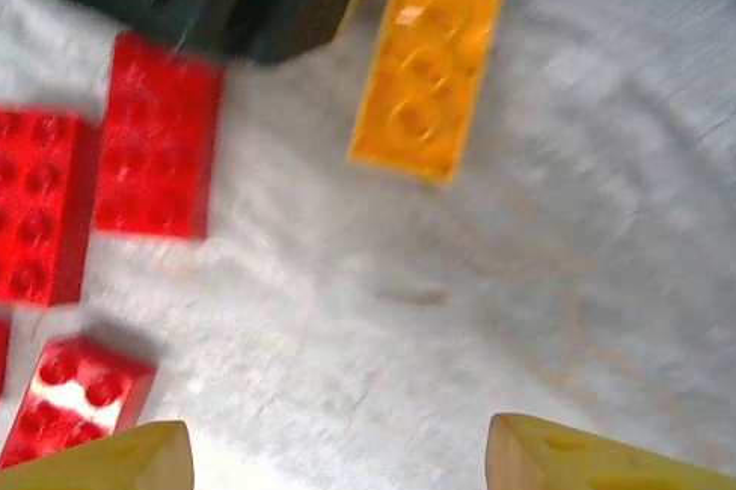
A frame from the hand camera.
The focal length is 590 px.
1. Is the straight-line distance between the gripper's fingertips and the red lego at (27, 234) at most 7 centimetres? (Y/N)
N
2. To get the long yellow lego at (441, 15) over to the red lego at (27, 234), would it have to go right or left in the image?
Left
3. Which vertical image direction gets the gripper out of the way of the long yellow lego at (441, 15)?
Down
